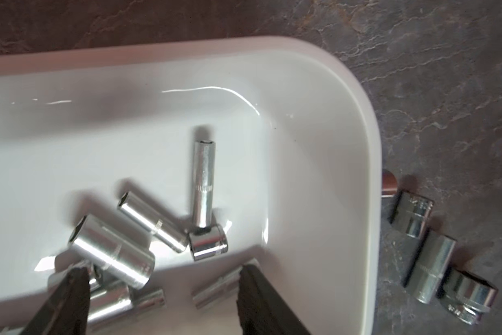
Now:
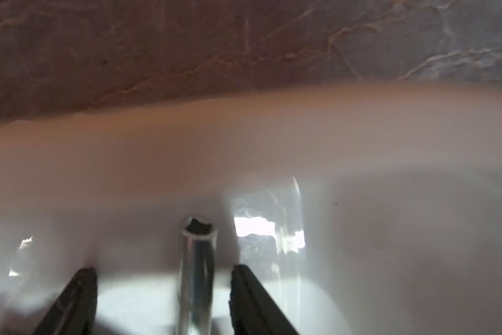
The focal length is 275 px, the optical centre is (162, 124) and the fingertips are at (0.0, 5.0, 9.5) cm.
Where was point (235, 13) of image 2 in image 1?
[222, 29]
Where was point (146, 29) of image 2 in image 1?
[177, 35]
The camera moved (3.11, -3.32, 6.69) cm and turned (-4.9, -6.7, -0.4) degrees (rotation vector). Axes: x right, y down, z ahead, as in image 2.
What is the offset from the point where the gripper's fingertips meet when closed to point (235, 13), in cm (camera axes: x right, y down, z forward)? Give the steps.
Same point in image 1: (222, 29)
Lens distortion: small
Corrected for the turn = (222, 29) rotated by (4.9, 6.7, 0.4) degrees = (260, -1)
Shift in x = 260 - 235 = 25 px
Pixels from centre = 260 - 162 = 98 px
Depth = (focal length · move right - pixels from centre · move ahead) / shift = (275 · 3.11 - 98 · 6.69) / 25 = (855.25 - 655.62) / 25 = 199.63 / 25 = 8.0 cm
Right of the camera ≈ 2.1 cm
Down from the camera ≈ -3.0 cm
From the fingertips = (right, down, depth) - fingertips = (2.1, -3.0, 8.0) - (0.0, 5.0, 9.5) = (2.1, -8.0, -1.5) cm
Between the fingers? no
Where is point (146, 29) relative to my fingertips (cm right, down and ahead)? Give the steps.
Same point in image 1: (177, 35)
Lens distortion: small
Corrected for the turn = (177, 35) rotated by (4.9, 6.7, 0.4) degrees = (211, 7)
Shift in x = 211 - 146 = 65 px
Pixels from centre = 211 - 162 = 49 px
Depth = (focal length · move right - pixels from centre · move ahead) / shift = (275 · 3.11 - 49 · 6.69) / 65 = (855.25 - 327.81) / 65 = 527.44 / 65 = 8.1 cm
Right of the camera ≈ -0.5 cm
Down from the camera ≈ -2.6 cm
From the fingertips = (right, down, depth) - fingertips = (-0.5, -2.6, 8.1) - (0.0, 5.0, 9.5) = (-0.5, -7.6, -1.4) cm
Between the fingers? no
